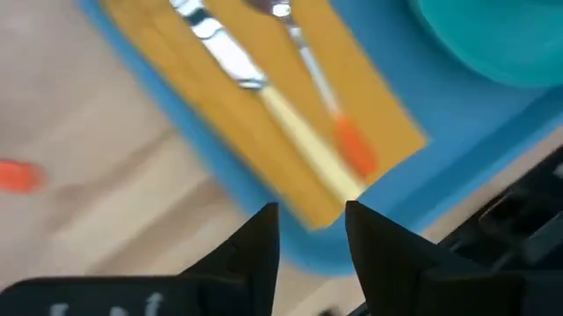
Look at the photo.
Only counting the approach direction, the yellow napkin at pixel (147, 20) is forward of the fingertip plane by 9.9 centimetres.
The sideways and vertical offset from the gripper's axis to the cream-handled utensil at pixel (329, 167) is 2.5 centimetres to the right and 2.5 centimetres down.
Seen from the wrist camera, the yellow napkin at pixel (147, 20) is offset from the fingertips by 9.6 centimetres to the left.
